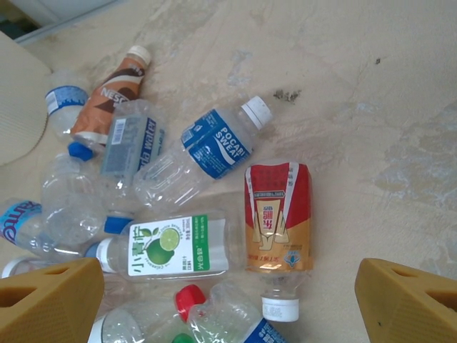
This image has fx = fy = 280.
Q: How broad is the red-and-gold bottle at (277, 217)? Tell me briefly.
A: 5.3 centimetres or so.
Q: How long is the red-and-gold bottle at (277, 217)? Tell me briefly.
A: It's 12.9 centimetres long.
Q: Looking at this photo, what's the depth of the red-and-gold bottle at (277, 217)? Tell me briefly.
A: It's 22.8 centimetres away.
